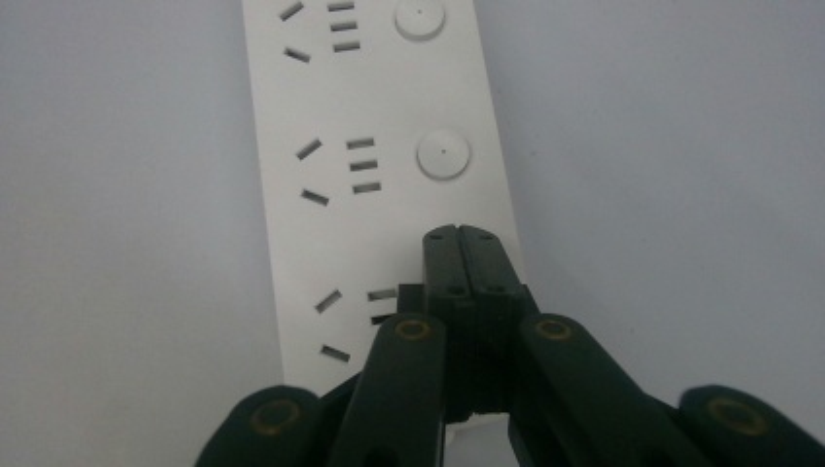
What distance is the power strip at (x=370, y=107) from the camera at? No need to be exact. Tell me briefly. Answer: The power strip at (x=370, y=107) sits 116 mm from the camera.
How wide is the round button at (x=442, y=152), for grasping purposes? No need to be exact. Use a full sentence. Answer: The estimated width of the round button at (x=442, y=152) is 14 mm.
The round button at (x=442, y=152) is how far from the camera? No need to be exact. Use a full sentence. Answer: The round button at (x=442, y=152) lies at roughly 114 mm from the camera.
